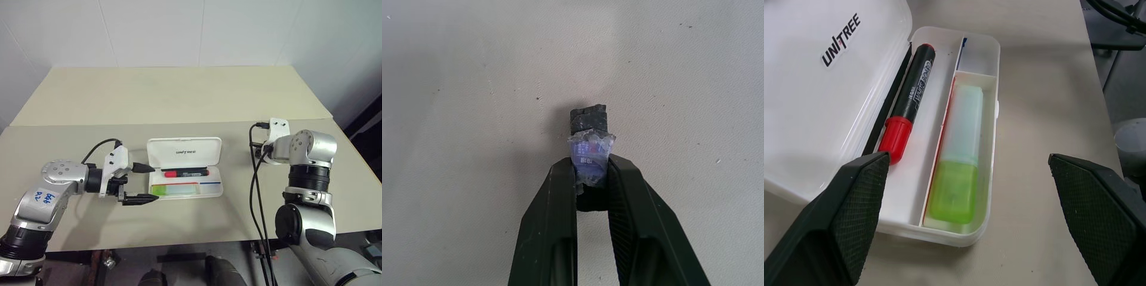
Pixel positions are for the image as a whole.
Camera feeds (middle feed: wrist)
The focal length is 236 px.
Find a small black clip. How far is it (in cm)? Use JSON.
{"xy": [589, 125], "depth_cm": 9.5}
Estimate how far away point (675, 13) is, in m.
0.117
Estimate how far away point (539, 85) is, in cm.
11.5
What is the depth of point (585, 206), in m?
0.089
